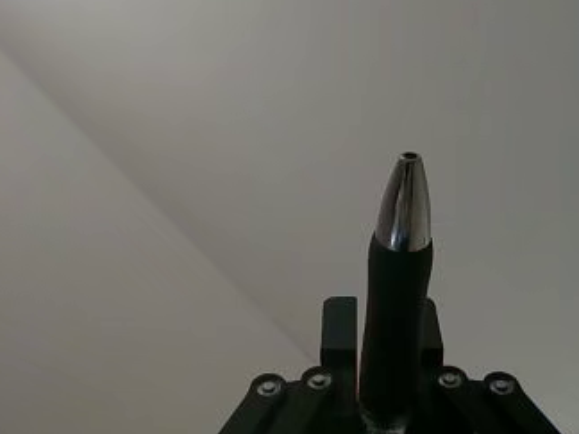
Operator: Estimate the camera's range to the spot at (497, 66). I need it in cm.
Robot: It's roughly 42.0 centimeters from the lens.
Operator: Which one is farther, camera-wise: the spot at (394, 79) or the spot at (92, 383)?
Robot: The spot at (92, 383) is further.
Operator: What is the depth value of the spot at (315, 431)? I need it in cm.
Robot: It's roughly 14.6 centimeters from the lens.
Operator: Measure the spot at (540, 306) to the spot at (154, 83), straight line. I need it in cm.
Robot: They're about 43.8 centimeters apart.
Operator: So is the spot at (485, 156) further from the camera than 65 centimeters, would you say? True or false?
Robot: false
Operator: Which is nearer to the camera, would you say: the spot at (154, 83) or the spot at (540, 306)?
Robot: I'd say the spot at (540, 306).
